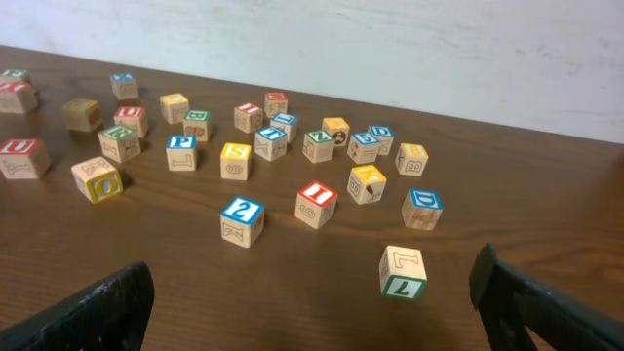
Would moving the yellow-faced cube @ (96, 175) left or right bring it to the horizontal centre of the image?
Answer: right
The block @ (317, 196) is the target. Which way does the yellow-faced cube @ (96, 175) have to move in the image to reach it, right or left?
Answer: right
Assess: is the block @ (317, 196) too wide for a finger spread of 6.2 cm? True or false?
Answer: false
